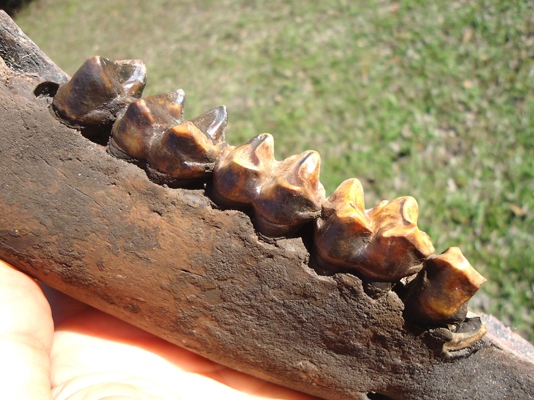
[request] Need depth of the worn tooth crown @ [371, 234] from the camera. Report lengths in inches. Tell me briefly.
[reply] The worn tooth crown @ [371, 234] is at a depth of 5.4 inches.
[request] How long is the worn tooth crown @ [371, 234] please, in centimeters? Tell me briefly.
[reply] Judging from the image, the worn tooth crown @ [371, 234] is about 2.2 centimeters long.
